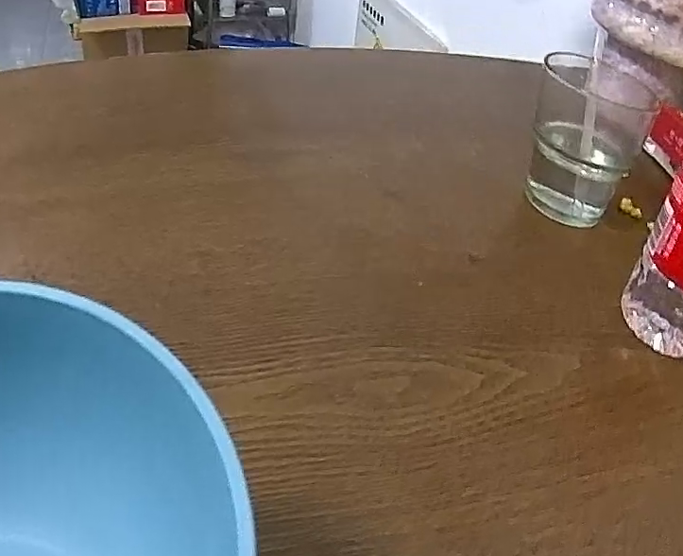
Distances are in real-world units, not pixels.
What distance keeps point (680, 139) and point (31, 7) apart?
3233mm

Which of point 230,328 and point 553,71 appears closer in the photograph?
point 230,328

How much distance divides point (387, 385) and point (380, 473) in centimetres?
5.5

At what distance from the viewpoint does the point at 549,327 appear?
0.41 meters

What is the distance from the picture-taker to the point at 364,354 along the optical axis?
1.207ft

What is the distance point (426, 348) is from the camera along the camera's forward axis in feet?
1.24

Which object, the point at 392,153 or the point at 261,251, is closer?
the point at 261,251

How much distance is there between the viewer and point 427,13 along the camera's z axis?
1.27m

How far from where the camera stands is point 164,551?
159 mm

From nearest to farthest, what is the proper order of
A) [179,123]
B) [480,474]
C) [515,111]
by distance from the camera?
[480,474], [179,123], [515,111]

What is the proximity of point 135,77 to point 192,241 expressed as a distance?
0.856 feet

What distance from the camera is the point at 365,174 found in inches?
20.04

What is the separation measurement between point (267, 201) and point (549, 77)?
0.702 feet

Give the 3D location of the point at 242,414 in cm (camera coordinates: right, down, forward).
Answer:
(-4.7, 6.5, 32.6)

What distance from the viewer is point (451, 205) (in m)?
0.49

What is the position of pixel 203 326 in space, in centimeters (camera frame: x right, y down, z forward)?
(-7.3, 2.5, 36.7)

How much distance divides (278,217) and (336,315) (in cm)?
9.5

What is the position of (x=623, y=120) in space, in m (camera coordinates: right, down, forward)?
(0.190, -0.112, 0.440)

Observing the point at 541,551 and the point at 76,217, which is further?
the point at 76,217

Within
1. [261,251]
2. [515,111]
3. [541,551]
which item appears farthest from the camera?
[515,111]

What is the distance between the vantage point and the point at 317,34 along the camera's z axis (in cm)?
190.8

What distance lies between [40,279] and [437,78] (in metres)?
0.45

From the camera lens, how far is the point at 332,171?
0.51m
